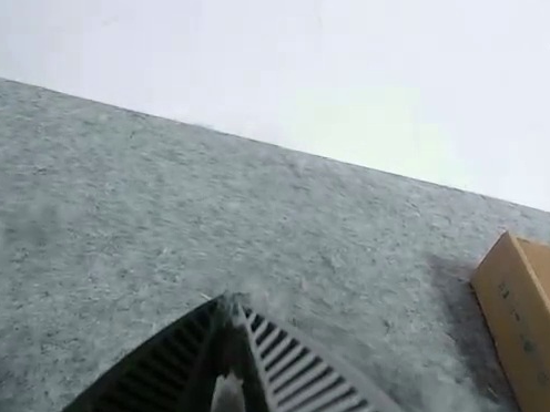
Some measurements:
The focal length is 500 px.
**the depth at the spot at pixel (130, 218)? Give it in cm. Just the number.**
32.4

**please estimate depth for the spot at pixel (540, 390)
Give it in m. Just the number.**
0.284

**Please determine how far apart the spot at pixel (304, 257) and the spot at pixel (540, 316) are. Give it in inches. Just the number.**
5.9

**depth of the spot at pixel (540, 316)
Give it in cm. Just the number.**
30.3

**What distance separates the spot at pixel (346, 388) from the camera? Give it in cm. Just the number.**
9.3

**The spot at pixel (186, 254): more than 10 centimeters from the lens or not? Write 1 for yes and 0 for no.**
1

